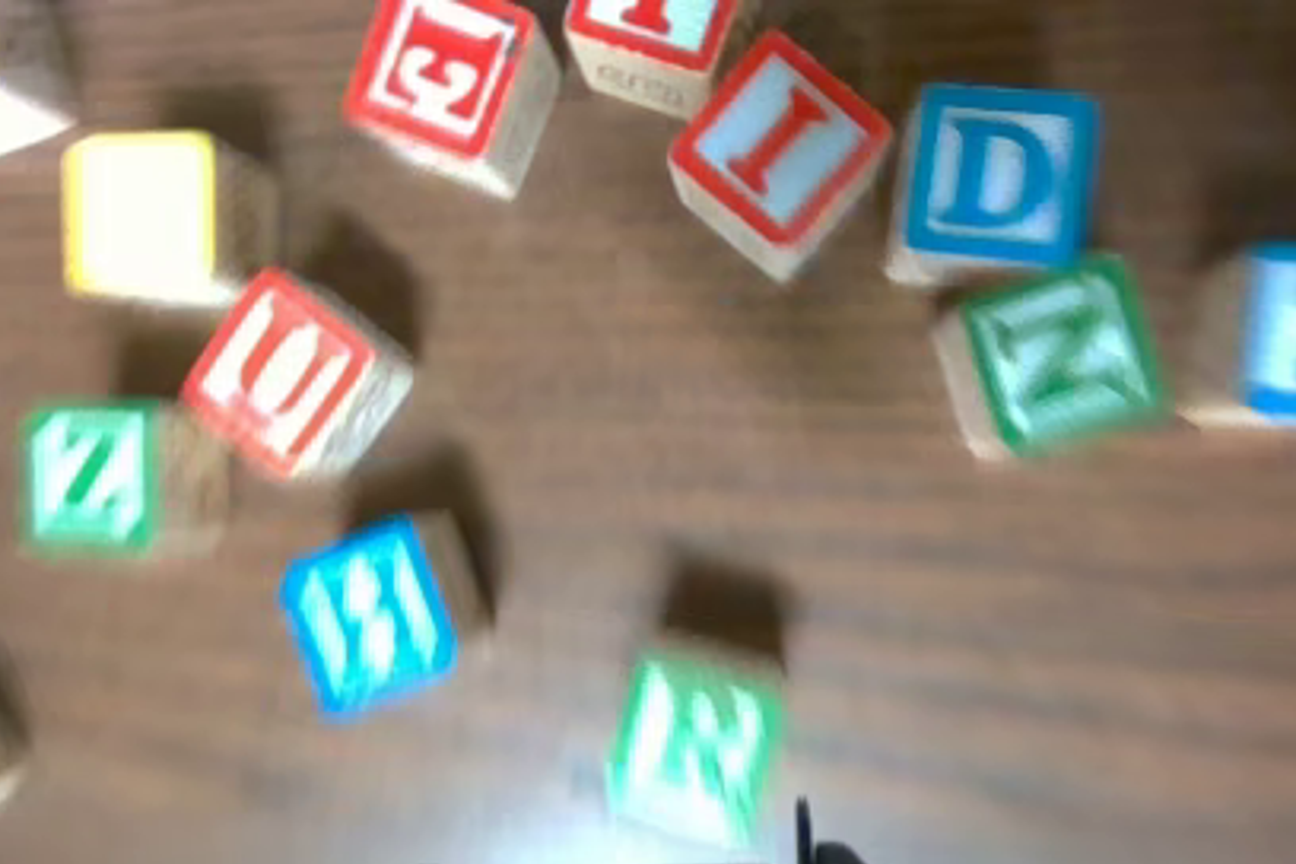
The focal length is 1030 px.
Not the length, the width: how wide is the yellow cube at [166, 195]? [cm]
around 4.2 centimetres
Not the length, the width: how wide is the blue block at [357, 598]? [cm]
around 3.2 centimetres
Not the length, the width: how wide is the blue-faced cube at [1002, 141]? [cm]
around 3.4 centimetres
